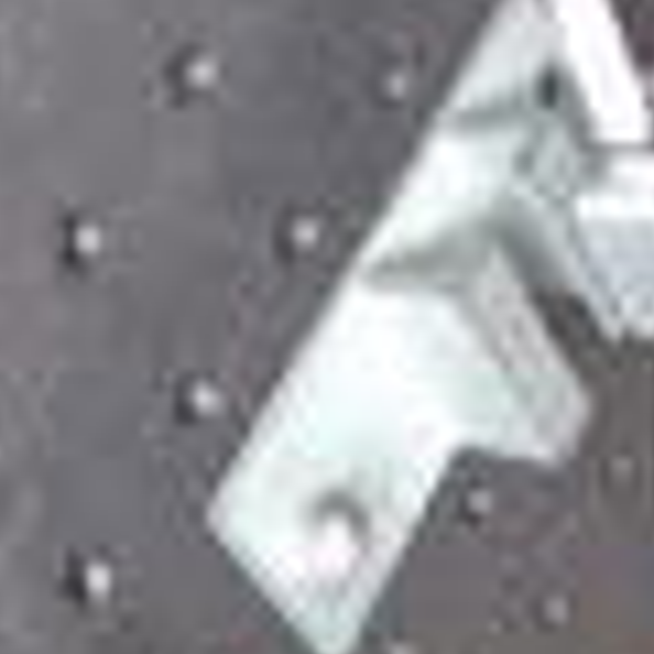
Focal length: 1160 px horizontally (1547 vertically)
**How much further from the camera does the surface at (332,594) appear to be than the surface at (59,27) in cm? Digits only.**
2.5

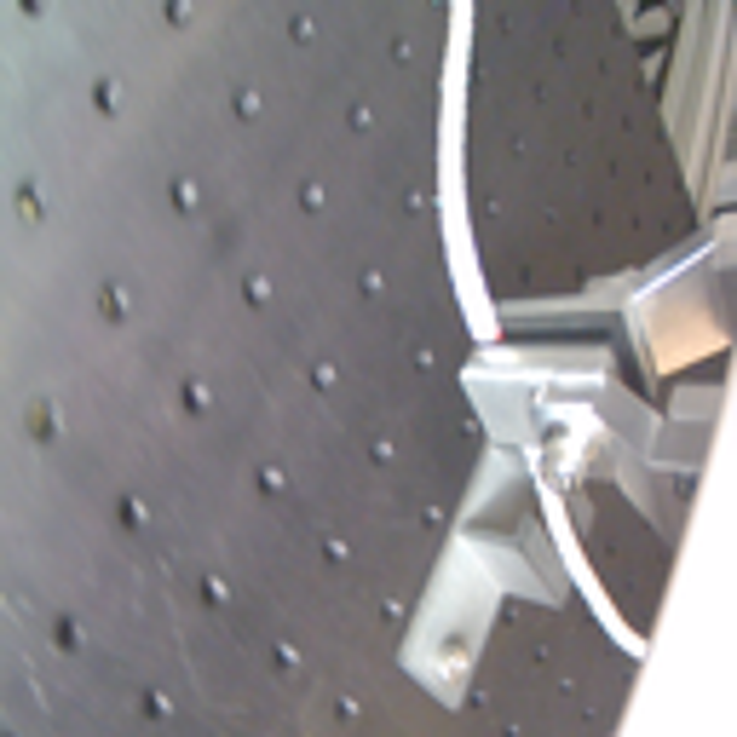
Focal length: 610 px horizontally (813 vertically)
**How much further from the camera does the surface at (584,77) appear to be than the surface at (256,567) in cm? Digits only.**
8.9

